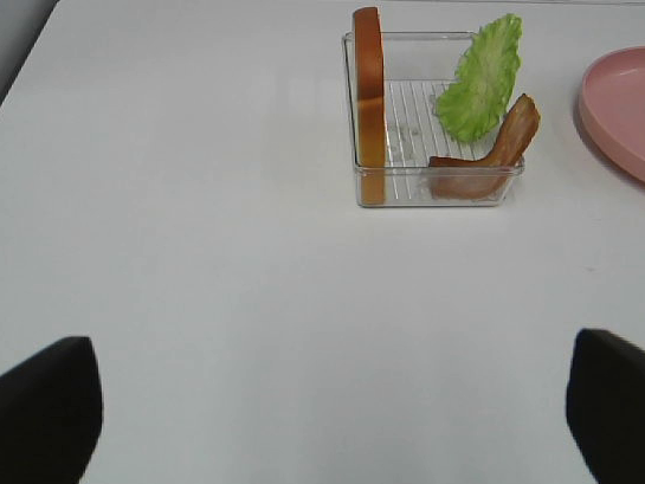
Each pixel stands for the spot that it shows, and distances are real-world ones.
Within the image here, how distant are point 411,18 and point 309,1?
12.1cm

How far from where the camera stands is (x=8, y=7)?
604mm

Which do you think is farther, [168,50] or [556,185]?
[168,50]

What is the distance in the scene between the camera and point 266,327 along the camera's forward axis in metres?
0.408

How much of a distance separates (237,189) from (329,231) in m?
0.089

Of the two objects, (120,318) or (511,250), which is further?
(511,250)

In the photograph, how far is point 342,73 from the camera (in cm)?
59.2

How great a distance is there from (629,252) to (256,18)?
17.85 inches

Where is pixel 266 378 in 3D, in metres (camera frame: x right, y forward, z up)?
(-0.036, 0.384, -0.088)

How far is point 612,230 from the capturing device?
46.7 cm

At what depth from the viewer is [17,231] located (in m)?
0.458

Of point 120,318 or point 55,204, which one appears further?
point 55,204

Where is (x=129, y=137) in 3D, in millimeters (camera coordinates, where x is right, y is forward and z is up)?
(-173, 526, 94)

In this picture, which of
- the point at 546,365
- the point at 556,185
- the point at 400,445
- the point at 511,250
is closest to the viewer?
the point at 400,445

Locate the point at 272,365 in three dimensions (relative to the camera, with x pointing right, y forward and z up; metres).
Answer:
(-0.033, 0.390, -0.081)

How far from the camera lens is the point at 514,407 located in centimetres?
37.4

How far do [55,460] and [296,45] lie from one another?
1.884 feet

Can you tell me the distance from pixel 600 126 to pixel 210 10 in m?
0.434

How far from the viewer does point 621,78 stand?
22.74 inches

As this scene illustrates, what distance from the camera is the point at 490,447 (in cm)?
35.7

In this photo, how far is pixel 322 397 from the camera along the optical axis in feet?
1.233

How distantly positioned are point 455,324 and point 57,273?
289 millimetres

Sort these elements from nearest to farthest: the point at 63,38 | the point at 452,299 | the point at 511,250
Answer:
the point at 452,299 → the point at 511,250 → the point at 63,38
